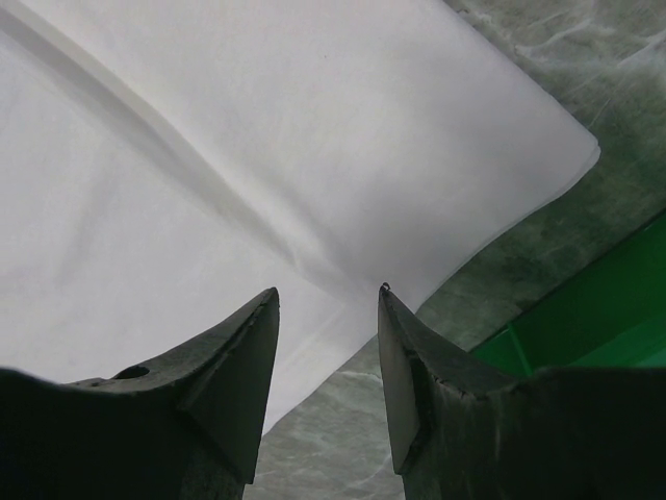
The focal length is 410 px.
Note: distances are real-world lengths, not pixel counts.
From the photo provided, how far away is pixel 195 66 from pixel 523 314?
183mm

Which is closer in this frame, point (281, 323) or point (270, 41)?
point (270, 41)

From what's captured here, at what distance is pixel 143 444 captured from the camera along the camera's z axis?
0.180 ft

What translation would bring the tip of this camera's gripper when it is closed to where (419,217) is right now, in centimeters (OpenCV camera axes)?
(3.9, -3.2, 2.8)

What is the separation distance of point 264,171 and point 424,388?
0.407 feet

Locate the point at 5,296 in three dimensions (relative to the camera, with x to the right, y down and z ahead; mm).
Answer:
(-181, 26, 219)

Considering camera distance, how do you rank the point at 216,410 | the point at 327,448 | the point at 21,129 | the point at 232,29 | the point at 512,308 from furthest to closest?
the point at 327,448, the point at 512,308, the point at 21,129, the point at 232,29, the point at 216,410

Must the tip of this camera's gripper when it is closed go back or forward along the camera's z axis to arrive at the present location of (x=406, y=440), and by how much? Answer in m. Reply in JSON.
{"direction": "back", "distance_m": 0.068}

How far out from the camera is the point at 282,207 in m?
0.180

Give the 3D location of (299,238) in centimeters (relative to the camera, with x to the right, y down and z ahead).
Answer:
(-1.9, -0.5, 18.7)

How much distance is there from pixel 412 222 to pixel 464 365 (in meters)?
0.104

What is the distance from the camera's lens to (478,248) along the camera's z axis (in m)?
0.181

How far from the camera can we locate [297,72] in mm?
149

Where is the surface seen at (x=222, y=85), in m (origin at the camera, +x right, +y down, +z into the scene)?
(-0.045, -0.061, 0.153)

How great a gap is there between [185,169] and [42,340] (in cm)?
15.3

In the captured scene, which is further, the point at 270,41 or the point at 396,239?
the point at 396,239

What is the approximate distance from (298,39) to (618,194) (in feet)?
0.463

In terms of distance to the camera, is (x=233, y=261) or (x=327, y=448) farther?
(x=327, y=448)

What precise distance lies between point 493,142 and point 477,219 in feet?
0.112

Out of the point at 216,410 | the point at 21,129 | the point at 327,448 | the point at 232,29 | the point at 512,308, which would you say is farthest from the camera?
the point at 327,448

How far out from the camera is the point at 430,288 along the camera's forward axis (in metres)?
0.196

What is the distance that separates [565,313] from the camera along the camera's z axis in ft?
0.574

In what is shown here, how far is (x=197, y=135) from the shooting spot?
164 mm

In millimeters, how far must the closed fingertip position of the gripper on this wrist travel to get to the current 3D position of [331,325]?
69

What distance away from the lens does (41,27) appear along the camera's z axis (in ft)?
0.480

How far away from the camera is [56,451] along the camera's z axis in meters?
0.041

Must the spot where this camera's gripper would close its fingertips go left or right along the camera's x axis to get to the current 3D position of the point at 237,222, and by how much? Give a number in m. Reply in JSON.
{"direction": "left", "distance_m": 0.041}
